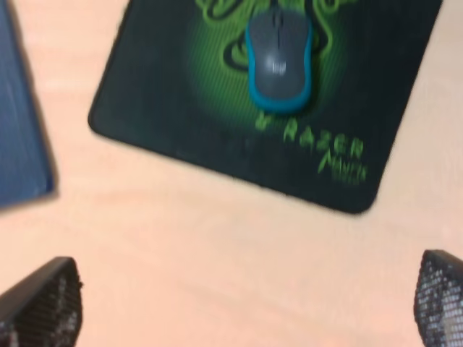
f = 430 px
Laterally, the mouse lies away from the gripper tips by 0.039 meters to the right.
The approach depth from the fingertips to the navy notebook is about 0.292 meters.
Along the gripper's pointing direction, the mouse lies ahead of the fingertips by 0.297 meters.
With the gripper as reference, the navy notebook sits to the left.
